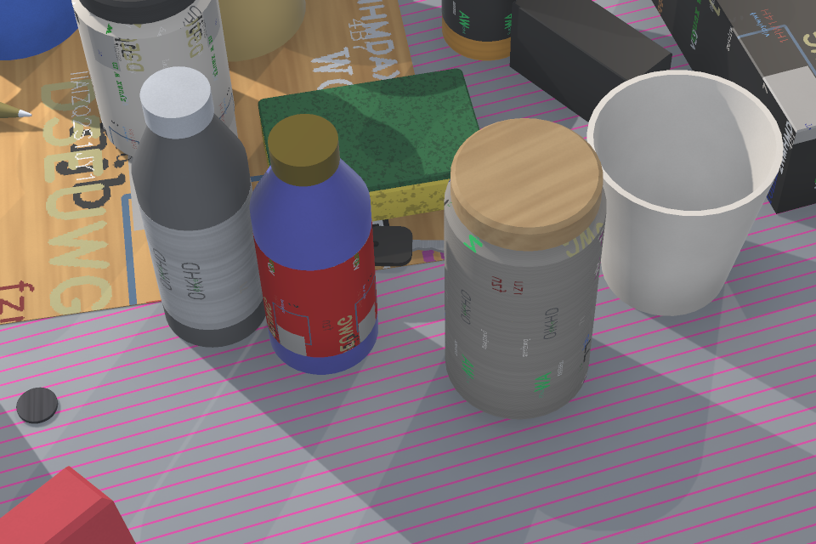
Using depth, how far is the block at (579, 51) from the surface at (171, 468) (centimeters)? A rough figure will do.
30 cm
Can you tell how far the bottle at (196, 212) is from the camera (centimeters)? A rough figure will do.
73 cm
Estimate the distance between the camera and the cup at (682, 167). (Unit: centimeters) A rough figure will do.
82 cm
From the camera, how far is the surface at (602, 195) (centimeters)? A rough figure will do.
70 cm
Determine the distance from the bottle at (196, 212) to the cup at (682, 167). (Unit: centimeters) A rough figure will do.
25 cm
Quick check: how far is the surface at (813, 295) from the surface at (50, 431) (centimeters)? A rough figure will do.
38 cm
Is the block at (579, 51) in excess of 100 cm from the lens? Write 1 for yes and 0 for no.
0
